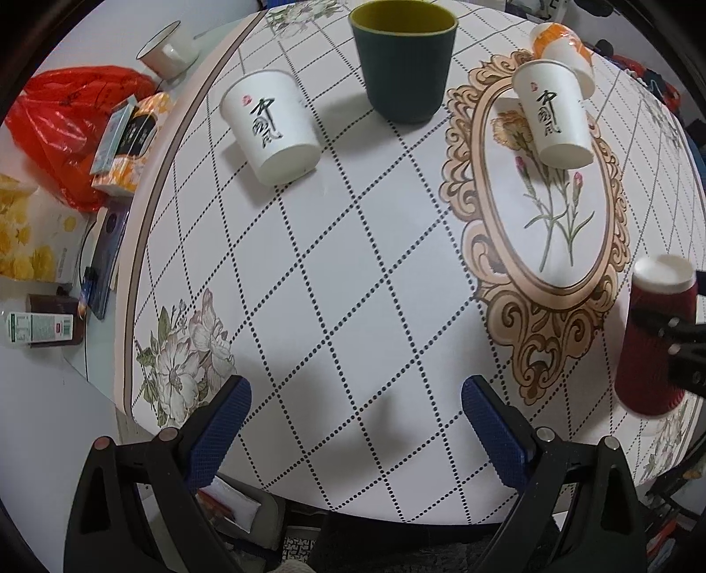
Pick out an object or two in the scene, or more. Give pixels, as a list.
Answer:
- dark green cup [404, 62]
- mug [168, 49]
- red bag [71, 128]

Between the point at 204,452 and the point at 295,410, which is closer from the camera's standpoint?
the point at 204,452

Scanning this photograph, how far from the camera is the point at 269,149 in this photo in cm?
15.5

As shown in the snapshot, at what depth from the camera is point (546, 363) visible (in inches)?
6.62

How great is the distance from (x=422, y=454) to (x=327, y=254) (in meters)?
0.170

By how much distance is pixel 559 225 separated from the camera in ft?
0.557

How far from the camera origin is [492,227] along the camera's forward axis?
0.592 feet

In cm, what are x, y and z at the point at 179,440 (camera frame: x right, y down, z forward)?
(-5.4, 4.4, 6.2)

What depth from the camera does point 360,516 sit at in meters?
0.183

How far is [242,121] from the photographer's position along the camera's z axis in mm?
155

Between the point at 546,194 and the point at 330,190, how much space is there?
0.182 meters

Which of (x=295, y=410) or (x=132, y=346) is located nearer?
(x=295, y=410)

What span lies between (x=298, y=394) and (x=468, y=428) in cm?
13.3

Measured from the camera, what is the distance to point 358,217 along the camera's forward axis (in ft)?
0.642

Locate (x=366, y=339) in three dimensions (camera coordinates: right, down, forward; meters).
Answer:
(0.009, 0.029, 0.191)

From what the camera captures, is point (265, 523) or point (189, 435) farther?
point (265, 523)

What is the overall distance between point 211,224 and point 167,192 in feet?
0.299

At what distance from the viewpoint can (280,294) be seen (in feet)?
0.662
